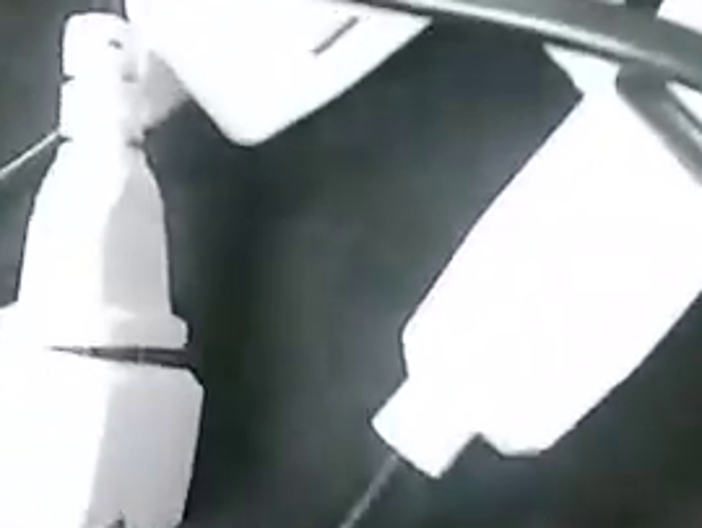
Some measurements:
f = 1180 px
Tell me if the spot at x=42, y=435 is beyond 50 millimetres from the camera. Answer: yep
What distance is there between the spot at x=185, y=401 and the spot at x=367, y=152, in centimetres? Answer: The distance separating the spot at x=185, y=401 and the spot at x=367, y=152 is roughly 4.2 centimetres.
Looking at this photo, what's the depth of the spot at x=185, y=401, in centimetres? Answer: The spot at x=185, y=401 appears at a camera distance of 13.2 centimetres.
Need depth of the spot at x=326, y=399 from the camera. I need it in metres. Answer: Relative to the camera, the spot at x=326, y=399 sits at a depth of 0.146 metres.
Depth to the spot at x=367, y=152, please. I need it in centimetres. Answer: From the viewpoint of this photo, the spot at x=367, y=152 is 15.4 centimetres away.
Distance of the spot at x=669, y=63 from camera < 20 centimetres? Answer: yep
